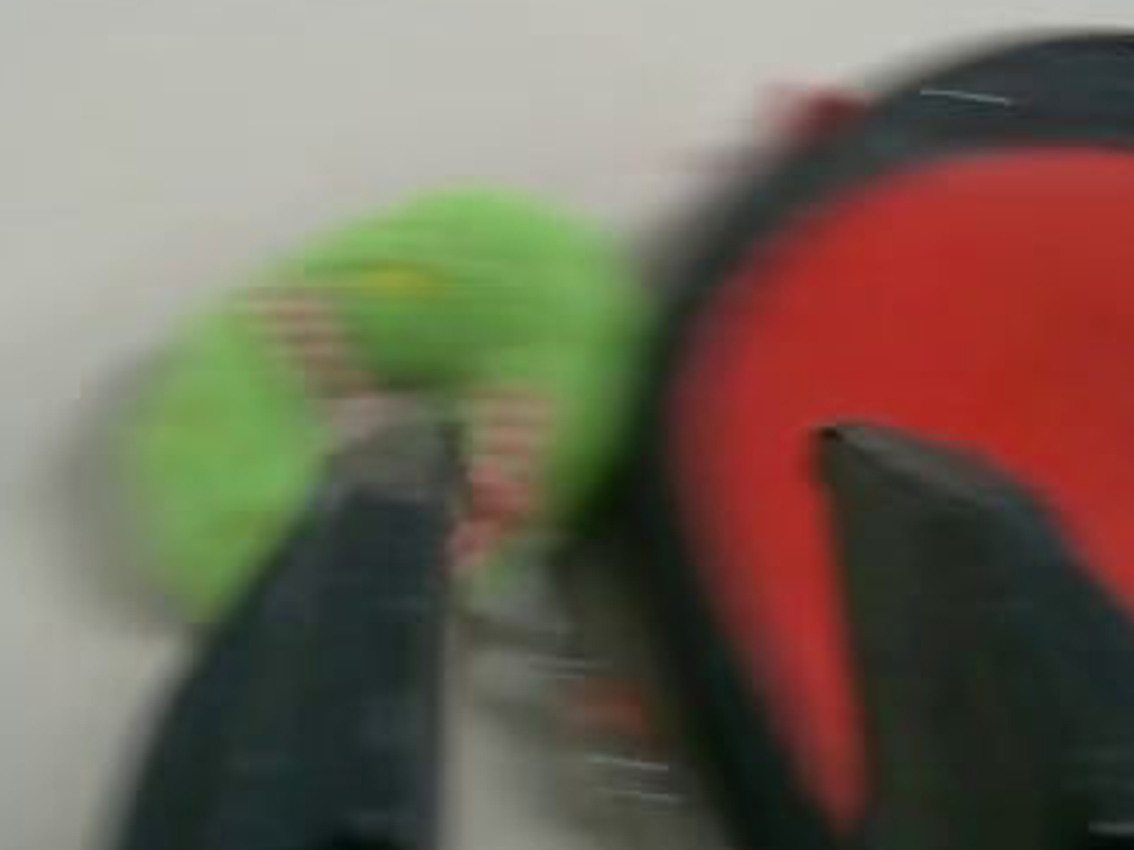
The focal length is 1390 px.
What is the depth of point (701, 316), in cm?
22.0
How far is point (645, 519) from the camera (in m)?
0.202
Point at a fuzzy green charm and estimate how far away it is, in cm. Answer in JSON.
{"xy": [484, 306], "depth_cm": 20.5}
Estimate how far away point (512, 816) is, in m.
0.170
